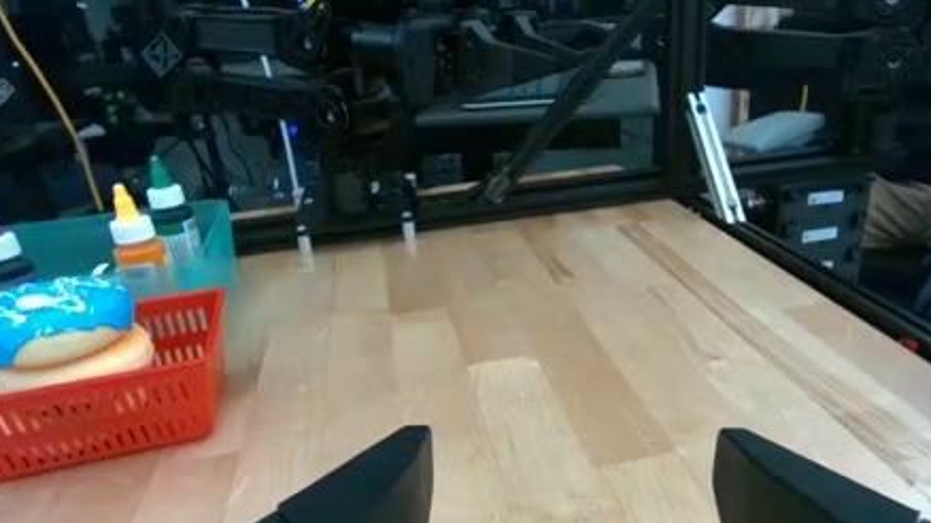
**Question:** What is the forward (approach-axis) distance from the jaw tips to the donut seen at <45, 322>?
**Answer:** Roughly 243 mm.

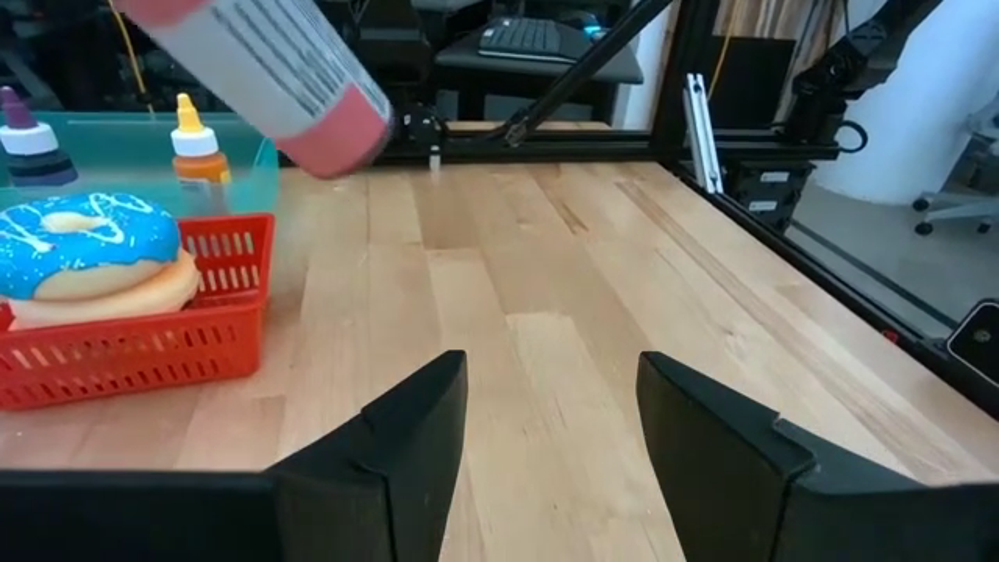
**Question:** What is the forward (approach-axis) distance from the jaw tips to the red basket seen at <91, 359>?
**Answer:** Roughly 131 mm.

